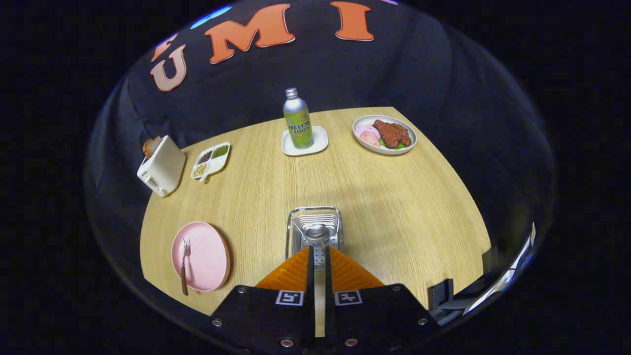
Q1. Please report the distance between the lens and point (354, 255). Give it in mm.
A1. 245 mm

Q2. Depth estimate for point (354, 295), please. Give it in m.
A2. 0.064 m

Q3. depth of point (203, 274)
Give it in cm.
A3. 22.6 cm

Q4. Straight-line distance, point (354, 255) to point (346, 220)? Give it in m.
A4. 0.077 m

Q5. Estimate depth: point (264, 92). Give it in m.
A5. 0.525 m

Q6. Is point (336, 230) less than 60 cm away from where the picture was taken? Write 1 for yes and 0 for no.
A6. 1

